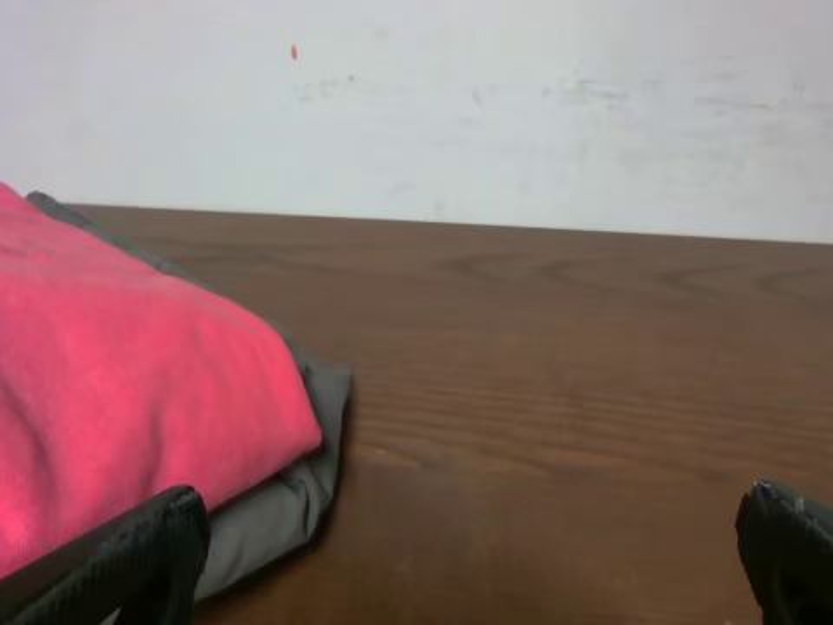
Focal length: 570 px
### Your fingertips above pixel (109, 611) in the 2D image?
yes

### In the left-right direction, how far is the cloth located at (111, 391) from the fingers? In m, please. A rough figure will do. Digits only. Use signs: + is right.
-0.12

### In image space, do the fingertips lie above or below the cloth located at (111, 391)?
below

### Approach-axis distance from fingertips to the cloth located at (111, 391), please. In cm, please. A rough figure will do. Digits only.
9

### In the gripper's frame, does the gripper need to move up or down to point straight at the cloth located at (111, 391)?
down

